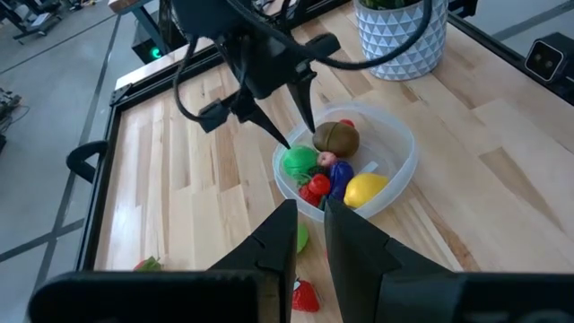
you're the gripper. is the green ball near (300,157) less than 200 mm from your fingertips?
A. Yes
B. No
B. No
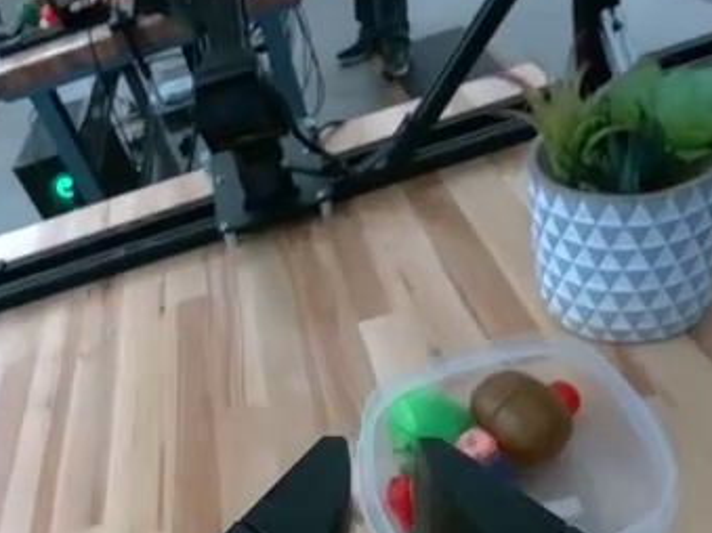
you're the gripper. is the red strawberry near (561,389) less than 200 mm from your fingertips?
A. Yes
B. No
B. No
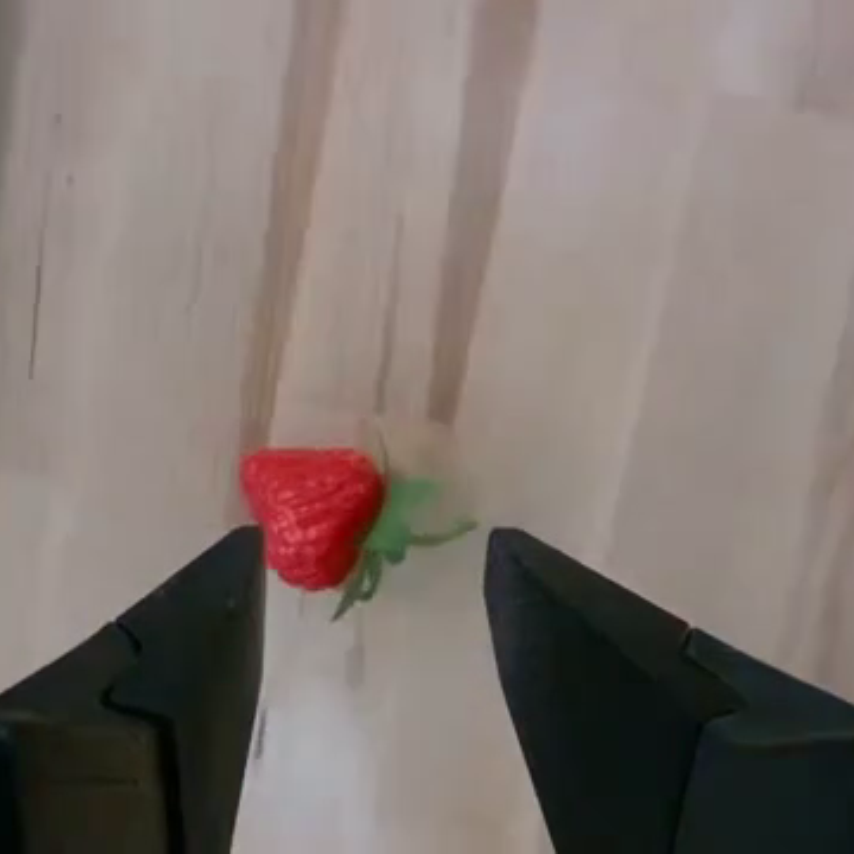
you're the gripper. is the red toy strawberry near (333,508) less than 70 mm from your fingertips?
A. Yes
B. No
A. Yes
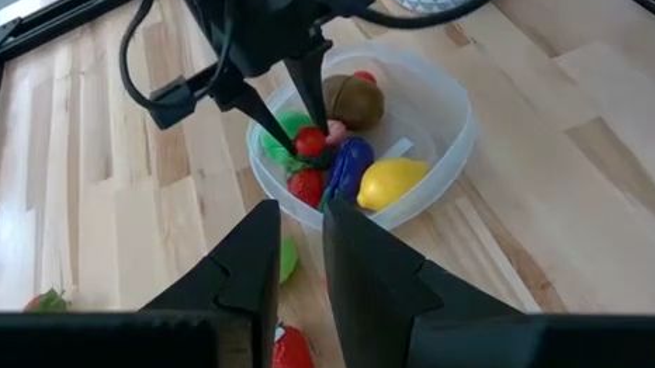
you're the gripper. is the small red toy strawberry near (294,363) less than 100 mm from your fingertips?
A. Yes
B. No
B. No
